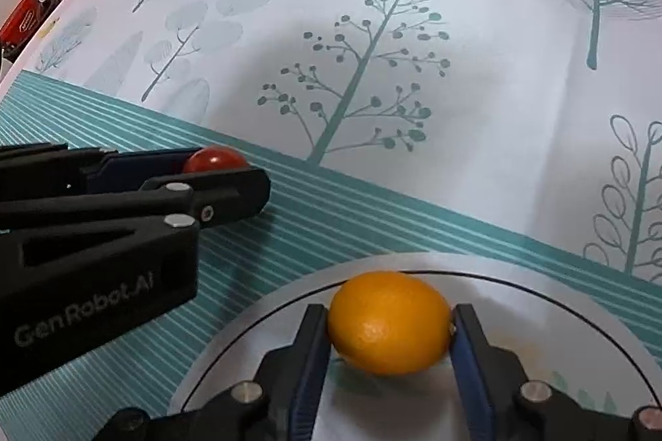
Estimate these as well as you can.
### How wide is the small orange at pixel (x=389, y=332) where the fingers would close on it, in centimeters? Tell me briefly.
Around 3.5 cm across.

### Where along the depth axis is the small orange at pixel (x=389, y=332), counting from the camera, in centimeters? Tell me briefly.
Depth: 10.3 cm.

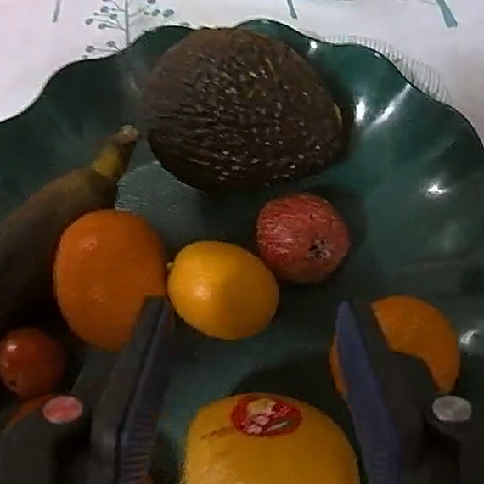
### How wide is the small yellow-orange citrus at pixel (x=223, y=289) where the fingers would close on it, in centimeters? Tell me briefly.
Around 3.6 cm across.

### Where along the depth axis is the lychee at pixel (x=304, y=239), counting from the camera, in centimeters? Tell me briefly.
Depth: 16.4 cm.

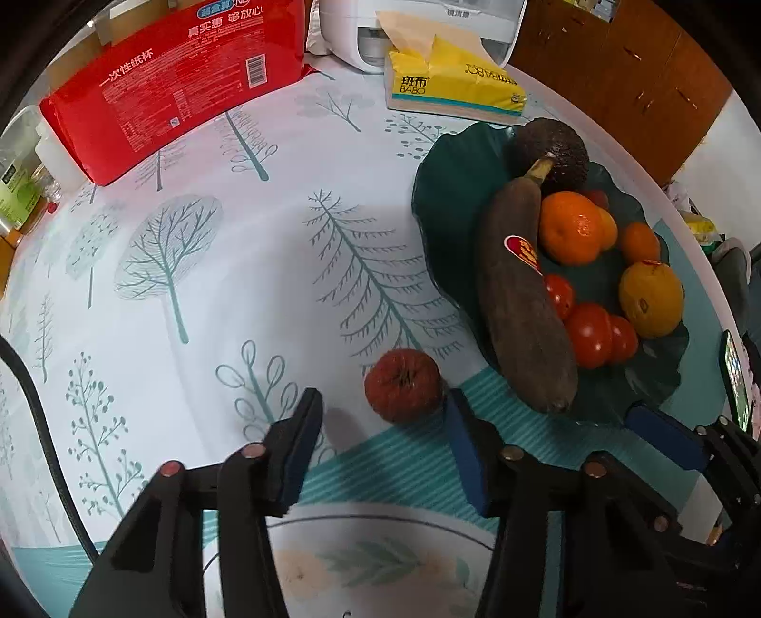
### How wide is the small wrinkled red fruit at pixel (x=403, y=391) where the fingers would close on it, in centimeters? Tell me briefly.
Around 3.1 cm across.

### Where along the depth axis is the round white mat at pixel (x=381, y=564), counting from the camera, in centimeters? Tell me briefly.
Depth: 10.2 cm.

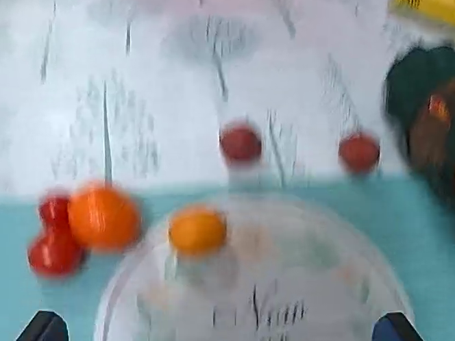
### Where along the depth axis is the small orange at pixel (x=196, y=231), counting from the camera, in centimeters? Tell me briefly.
Depth: 25.2 cm.

